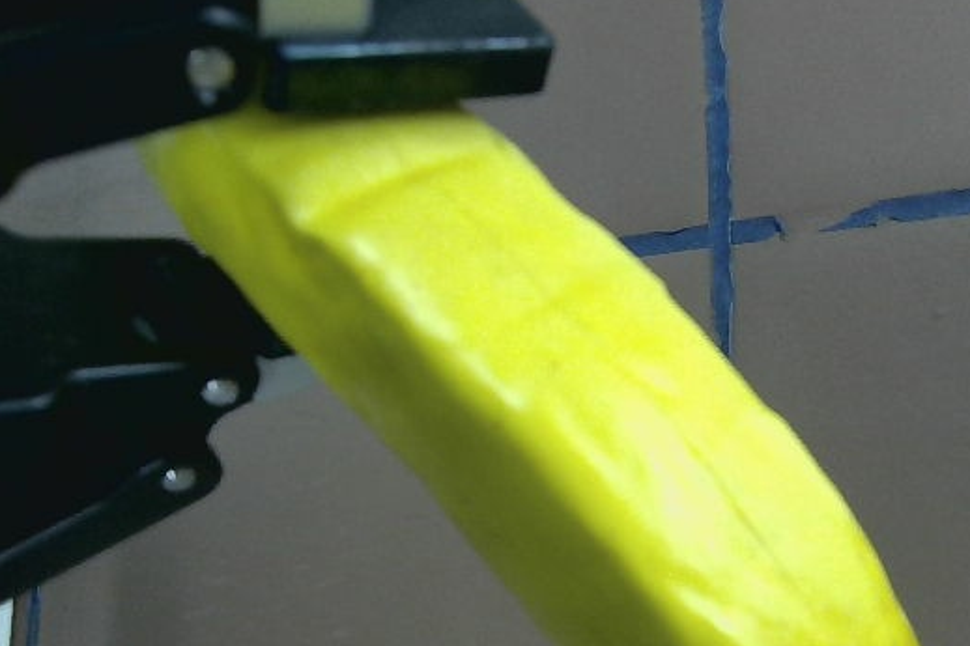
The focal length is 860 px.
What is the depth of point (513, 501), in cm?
10.7
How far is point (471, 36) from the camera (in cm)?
11.3
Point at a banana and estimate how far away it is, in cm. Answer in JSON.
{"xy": [662, 523], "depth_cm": 10.4}
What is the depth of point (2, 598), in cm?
13.2
